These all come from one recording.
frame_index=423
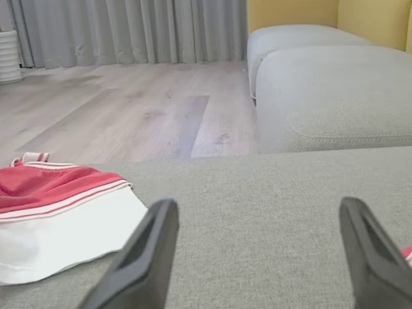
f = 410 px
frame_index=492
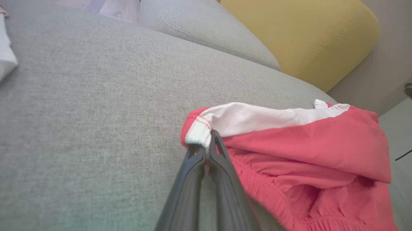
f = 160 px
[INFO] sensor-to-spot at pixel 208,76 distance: 0.21 metres
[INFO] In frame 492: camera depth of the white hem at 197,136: 0.09 metres
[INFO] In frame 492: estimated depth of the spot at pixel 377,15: 0.67 metres
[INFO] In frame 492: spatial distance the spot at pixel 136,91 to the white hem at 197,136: 0.08 metres
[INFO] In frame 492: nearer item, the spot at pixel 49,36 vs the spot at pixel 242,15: the spot at pixel 49,36
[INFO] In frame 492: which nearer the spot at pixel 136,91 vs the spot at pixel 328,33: the spot at pixel 136,91
